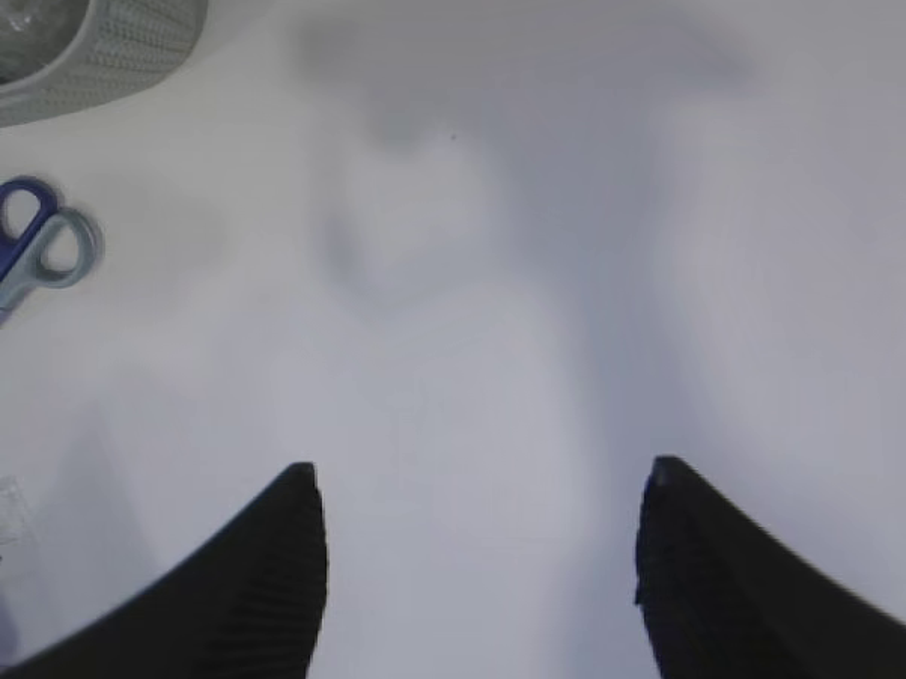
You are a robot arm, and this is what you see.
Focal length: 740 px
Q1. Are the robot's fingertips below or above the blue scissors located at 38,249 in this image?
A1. below

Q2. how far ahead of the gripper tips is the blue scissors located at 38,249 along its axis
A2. 22.0 cm

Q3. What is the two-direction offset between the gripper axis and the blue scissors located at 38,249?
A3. 19.0 cm to the left, 3.3 cm down

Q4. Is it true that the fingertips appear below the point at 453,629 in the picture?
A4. no

